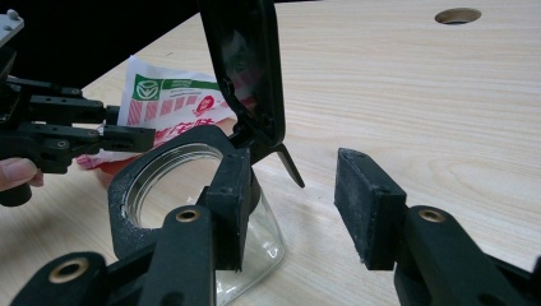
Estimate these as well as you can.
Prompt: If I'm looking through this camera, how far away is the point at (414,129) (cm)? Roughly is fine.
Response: 24 centimeters

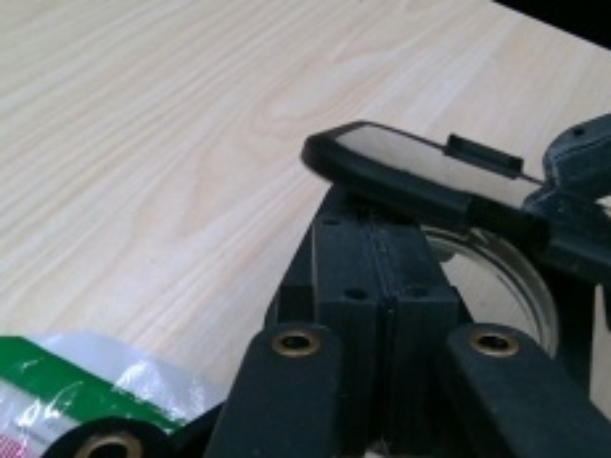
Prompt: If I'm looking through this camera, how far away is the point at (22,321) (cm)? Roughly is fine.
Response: 21 centimeters

